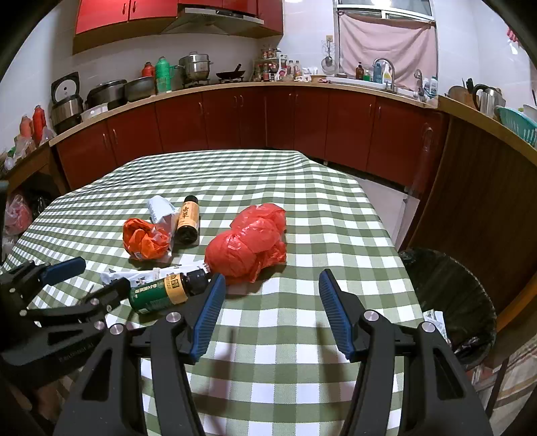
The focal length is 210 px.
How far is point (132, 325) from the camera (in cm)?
13.0
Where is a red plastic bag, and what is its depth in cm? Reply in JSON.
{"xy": [252, 246], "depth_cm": 15.4}
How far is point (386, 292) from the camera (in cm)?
15.1
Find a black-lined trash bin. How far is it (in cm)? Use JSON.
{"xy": [444, 282], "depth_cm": 26.2}
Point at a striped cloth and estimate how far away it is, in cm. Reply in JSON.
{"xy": [273, 373], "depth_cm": 10.8}
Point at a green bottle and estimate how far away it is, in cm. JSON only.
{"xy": [163, 65], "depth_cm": 104.4}
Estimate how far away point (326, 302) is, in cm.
10.4
